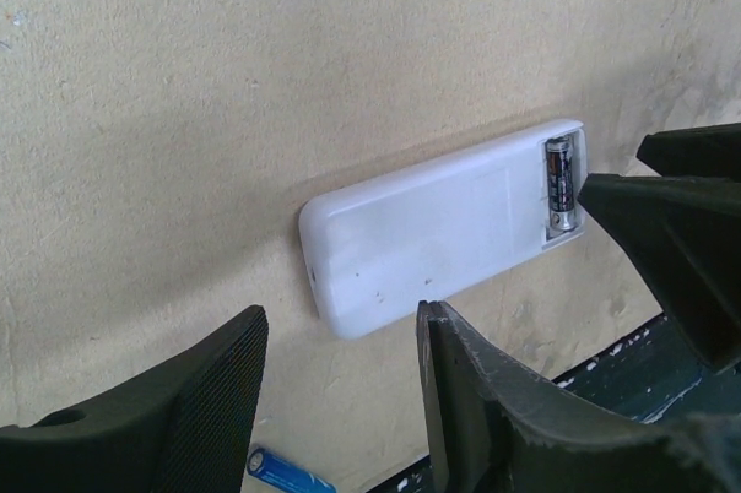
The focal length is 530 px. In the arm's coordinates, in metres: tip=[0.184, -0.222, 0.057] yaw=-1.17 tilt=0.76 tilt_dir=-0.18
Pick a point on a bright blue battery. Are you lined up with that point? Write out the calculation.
Bright blue battery: pixel (270, 469)
Spot straight below the gripper: (290, 262)
Offset right in the picture ≈ -0.011 m
Offset up in the picture ≈ -0.081 m
Picture right, in the arm's axes = (cos(yaw), sin(yaw)) = (cos(-1.17), sin(-1.17)) = (0.390, -0.921)
Picture up, in the arm's axes = (-sin(yaw), cos(yaw)) = (0.921, 0.390)
Move = offset right · picture right + offset up · picture up = -0.011 · (0.390, -0.921) + (-0.081) · (0.921, 0.390) = (-0.079, -0.021) m
New position = tip + move = (0.184, -0.222) + (-0.079, -0.021) = (0.105, -0.243) m
Distance to move = √((-0.079)² + (-0.021)²) = 0.082 m
Lined up (within 0.02 m)? 0.082 ≥ 0.02, so no
